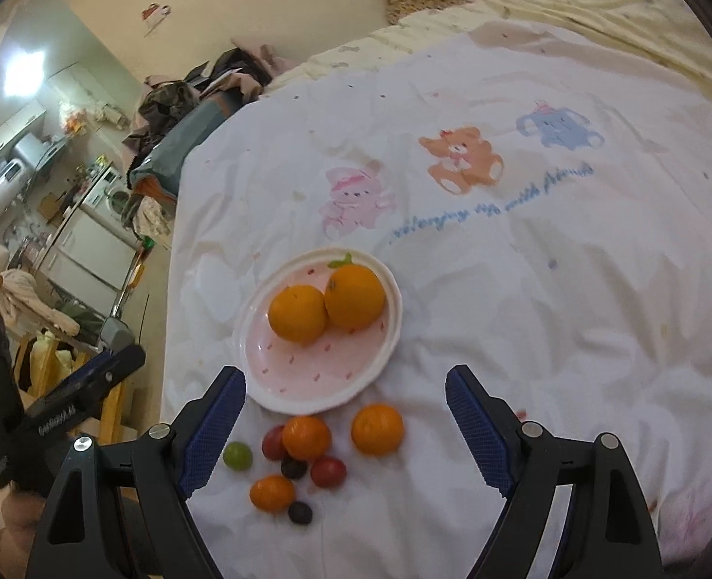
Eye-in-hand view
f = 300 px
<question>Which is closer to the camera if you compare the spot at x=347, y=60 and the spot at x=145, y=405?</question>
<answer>The spot at x=347, y=60</answer>
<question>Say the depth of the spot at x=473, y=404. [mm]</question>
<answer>88 mm</answer>
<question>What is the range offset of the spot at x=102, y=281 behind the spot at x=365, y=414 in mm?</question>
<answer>1599 mm</answer>
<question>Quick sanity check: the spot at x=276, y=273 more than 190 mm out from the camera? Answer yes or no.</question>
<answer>Yes</answer>
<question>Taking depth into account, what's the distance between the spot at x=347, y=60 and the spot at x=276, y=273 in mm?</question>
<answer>787 mm</answer>
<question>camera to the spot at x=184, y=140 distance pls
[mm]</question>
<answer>559 mm</answer>
